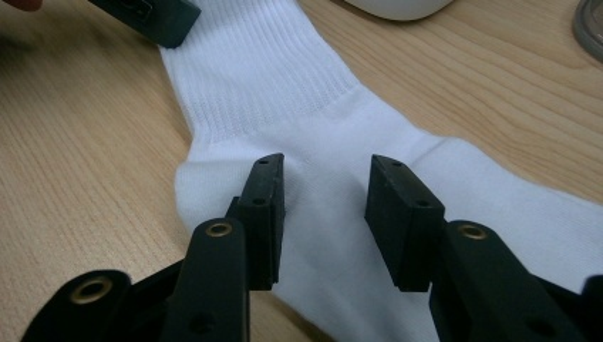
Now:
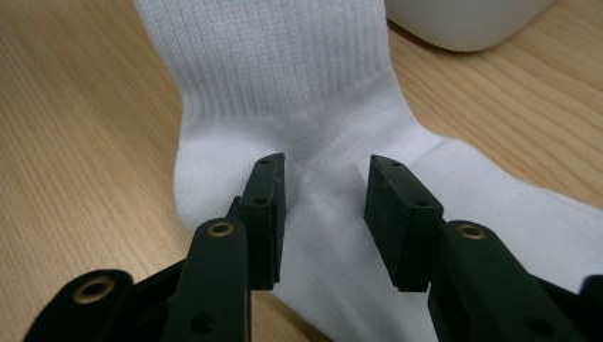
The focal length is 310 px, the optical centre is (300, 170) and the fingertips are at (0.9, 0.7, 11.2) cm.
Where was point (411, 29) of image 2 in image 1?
[355, 3]
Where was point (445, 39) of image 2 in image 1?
[386, 9]
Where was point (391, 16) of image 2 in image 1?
out of view
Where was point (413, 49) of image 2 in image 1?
[360, 21]
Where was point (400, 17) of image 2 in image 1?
out of view
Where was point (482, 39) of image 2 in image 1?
[418, 9]
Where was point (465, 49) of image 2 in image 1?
[404, 18]
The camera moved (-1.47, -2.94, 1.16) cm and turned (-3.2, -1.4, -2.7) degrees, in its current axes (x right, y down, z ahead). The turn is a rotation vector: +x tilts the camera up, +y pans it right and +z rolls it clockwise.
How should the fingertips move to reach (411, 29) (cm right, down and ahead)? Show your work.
In image 1: (355, 3)
Lens distortion: small
With the camera's turn undone = (355, 3) rotated by (3.2, 1.4, 2.7) degrees = (373, -18)
Shift in y = -18 - 29 = -47 px
Pixels from centre = -18 - 170 = -188 px
Depth = (focal length · move down - pixels from centre · move ahead) / shift = (310 · (-2.94) - (-188) · 1.16) / (-47) = (-911.4 - (-218.08)) / (-47) = -693.32 / (-47) = 14.8 cm
Right of the camera = (x - centre x) · depth / focal length = (411 - 300) · 14.8 / 310 = 5.3 cm
Down from the camera = (y - centre y) · depth / focal length = (29 - 170) · 14.8 / 310 = -6.7 cm
Offset = (right, down, depth) - fingertips = (5.3, -6.7, 14.8) - (0.9, 0.7, 11.2) = (4.4, -7.4, 3.6) cm
Would the fingertips close on that exact spot? no
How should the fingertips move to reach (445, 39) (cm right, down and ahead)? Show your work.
In image 1: (386, 9)
Lens distortion: small
With the camera's turn undone = (386, 9) rotated by (3.2, 1.4, 2.7) degrees = (405, -10)
Shift in y = -10 - 39 = -49 px
Pixels from centre = -10 - 170 = -180 px
Depth = (focal length · move down - pixels from centre · move ahead) / shift = (310 · (-2.94) - (-180) · 1.16) / (-49) = (-911.4 - (-208.8)) / (-49) = -702.6 / (-49) = 14.3 cm
Right of the camera = (x - centre x) · depth / focal length = (445 - 300) · 14.3 / 310 = 6.7 cm
Down from the camera = (y - centre y) · depth / focal length = (39 - 170) · 14.3 / 310 = -6.0 cm
Offset = (right, down, depth) - fingertips = (6.7, -6.0, 14.3) - (0.9, 0.7, 11.2) = (5.8, -6.7, 3.1) cm
Would the fingertips close on that exact spot? no
